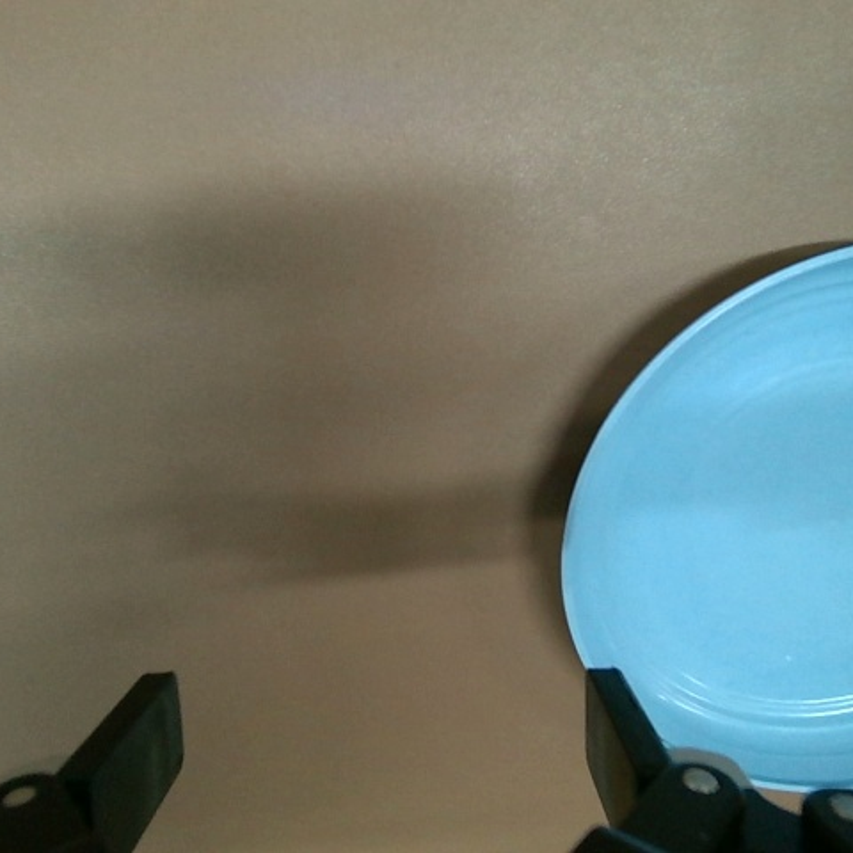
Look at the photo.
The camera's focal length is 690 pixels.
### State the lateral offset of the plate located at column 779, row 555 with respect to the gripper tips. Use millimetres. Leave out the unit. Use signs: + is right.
135

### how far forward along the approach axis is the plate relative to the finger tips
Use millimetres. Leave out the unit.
78

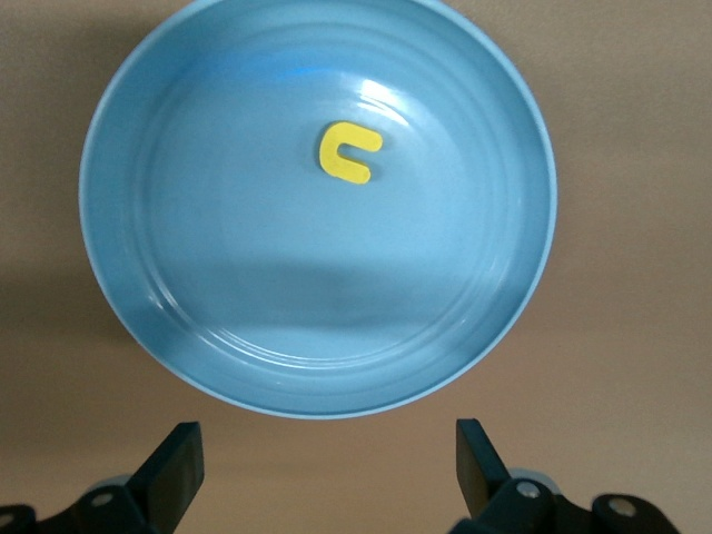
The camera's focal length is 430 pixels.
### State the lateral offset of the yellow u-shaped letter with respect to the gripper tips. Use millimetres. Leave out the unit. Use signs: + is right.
4

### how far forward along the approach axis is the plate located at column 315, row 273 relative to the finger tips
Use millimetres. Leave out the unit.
53

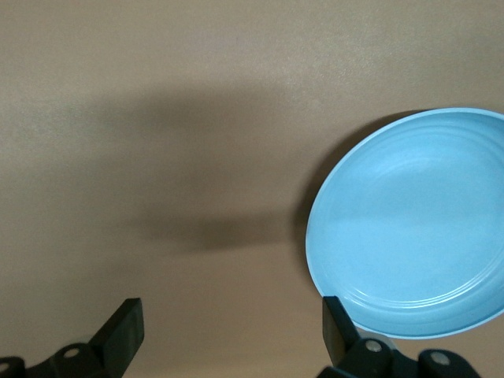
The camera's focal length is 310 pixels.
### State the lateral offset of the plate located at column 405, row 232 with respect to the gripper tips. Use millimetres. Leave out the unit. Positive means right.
139

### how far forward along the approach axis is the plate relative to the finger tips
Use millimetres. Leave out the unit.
92

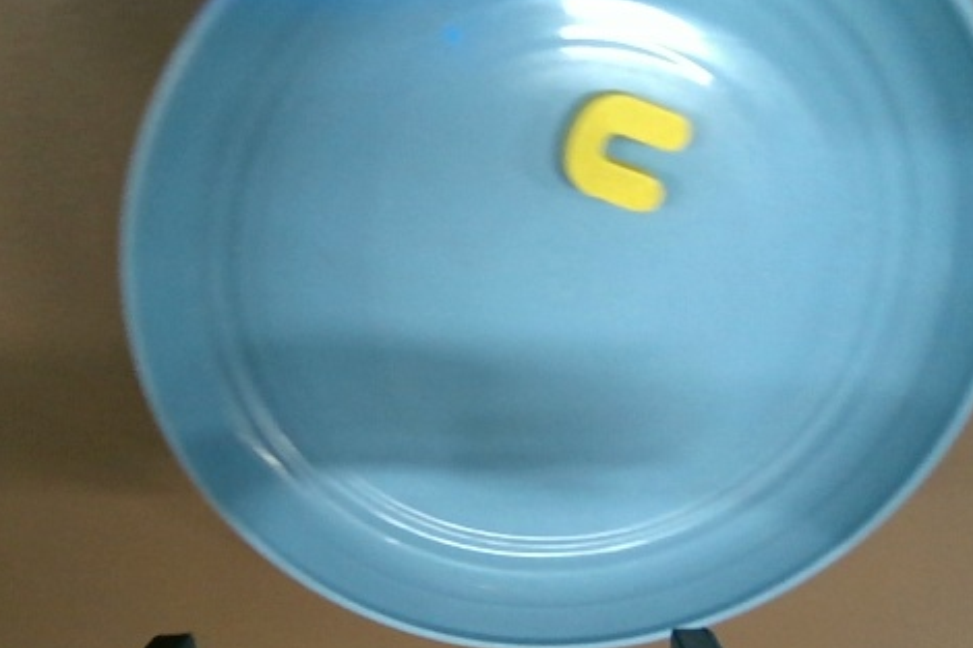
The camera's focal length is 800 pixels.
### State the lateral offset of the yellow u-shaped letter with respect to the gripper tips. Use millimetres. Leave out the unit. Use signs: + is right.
37

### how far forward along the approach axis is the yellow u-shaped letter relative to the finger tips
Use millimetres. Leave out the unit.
18

